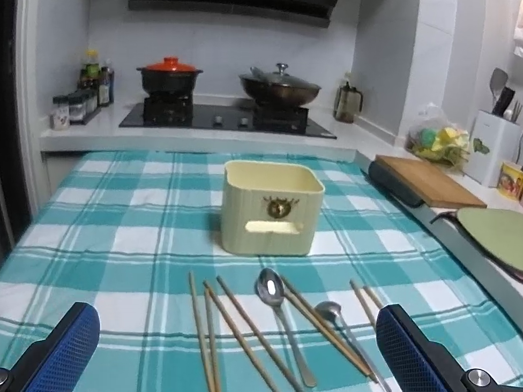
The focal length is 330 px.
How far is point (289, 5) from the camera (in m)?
1.199
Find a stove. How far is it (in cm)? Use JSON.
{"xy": [156, 112], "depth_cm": 111.7}
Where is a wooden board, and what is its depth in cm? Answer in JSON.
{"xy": [421, 175], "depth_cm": 80.7}
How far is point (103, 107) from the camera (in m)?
1.263
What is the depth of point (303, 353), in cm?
38.0
